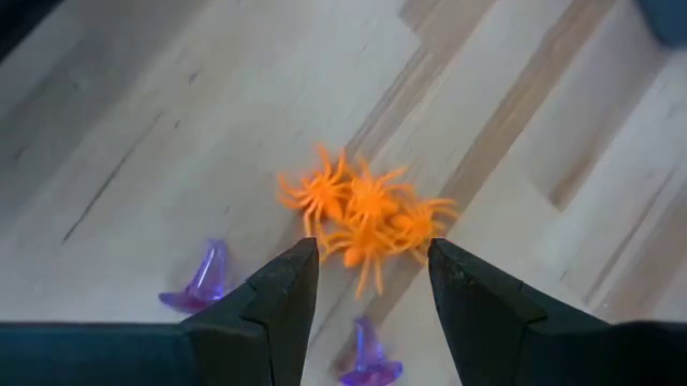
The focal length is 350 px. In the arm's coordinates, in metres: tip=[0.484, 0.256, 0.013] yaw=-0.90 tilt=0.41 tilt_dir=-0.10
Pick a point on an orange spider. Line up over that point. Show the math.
Orange spider: pixel (316, 199)
Where the gripper would land: (363, 248)
Offset right in the image ~ -0.017 m
Offset up in the image ~ 0.017 m
Image right, in the arm's axes = (cos(yaw), sin(yaw)) = (cos(-0.90), sin(-0.90)) = (0.622, -0.783)
Image up, in the arm's axes = (-sin(yaw), cos(yaw)) = (0.783, 0.622)
Move = offset right * image right + offset up * image up = -0.017 * (0.622, -0.783) + 0.017 * (0.783, 0.622) = (0.003, 0.024) m
Target = tip + move = (0.484, 0.256) + (0.003, 0.024) = (0.487, 0.280) m
Distance to move = sqrt(0.003**2 + 0.024**2) = 0.024 m
Lined up before the move (within 0.02 m)? 0.024 >= 0.02, so no
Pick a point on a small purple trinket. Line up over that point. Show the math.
Small purple trinket: pixel (208, 288)
Where the gripper would land: (363, 248)
Offset right in the image ~ -0.051 m
Offset up in the image ~ -0.010 m
Image right, in the arm's axes = (cos(yaw), sin(yaw)) = (cos(-0.90), sin(-0.90)) = (0.622, -0.783)
Image up, in the arm's axes = (-sin(yaw), cos(yaw)) = (0.783, 0.622)
Move = offset right * image right + offset up * image up = -0.051 * (0.622, -0.783) + (-0.010) * (0.783, 0.622) = (-0.040, 0.034) m
Target = tip + move = (0.484, 0.256) + (-0.040, 0.034) = (0.444, 0.290) m
Distance to move = sqrt((-0.040)**2 + 0.034**2) = 0.052 m
Lined up before the move (within 0.02 m)? 0.052 >= 0.02, so no
